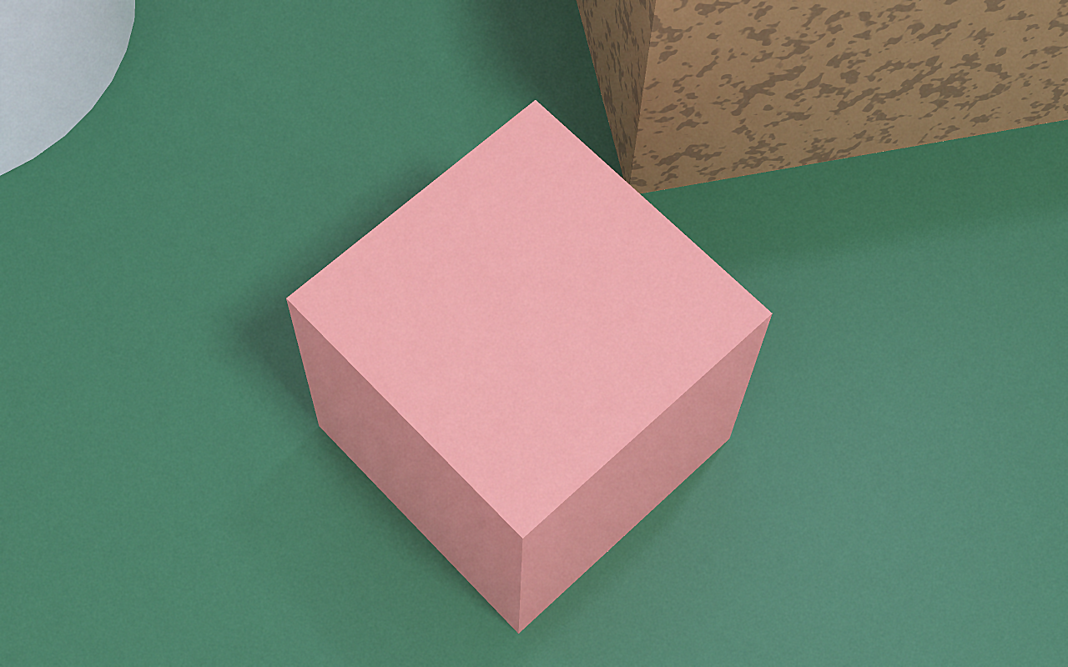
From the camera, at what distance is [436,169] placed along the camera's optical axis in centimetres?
31.4

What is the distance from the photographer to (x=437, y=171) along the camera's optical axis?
0.314 metres

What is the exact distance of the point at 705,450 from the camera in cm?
28.4

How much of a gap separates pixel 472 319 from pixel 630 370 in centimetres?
2.4

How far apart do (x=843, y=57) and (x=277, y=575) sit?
0.421ft

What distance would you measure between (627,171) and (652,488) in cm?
6.5

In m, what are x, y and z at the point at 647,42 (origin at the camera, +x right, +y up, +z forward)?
(0.018, 0.047, 0.271)

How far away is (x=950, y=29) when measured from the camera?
0.930ft

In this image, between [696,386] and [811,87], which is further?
[811,87]

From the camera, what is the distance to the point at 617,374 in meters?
0.243

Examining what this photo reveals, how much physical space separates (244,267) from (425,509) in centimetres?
6.4

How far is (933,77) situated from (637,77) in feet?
0.179

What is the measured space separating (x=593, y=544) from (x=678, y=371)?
4.1cm

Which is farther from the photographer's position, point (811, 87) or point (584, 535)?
point (811, 87)

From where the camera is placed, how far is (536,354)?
24.4cm

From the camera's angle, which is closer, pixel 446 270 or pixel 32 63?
pixel 446 270

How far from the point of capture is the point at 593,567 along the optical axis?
0.283 m

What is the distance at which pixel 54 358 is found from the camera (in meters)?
0.297

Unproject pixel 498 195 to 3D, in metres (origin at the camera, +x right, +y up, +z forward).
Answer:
(-0.005, 0.021, 0.255)

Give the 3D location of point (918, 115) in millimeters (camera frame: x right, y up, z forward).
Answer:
(70, 40, 308)

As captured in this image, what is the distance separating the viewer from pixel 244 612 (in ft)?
0.913
